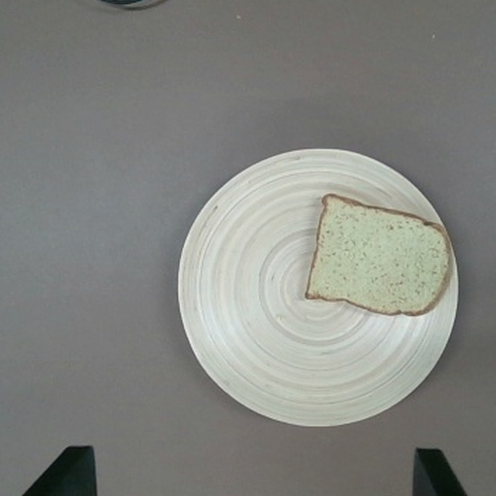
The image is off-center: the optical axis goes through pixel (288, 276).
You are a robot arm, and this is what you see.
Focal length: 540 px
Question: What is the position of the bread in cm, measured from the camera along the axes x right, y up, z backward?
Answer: (9.7, 2.0, -56.9)

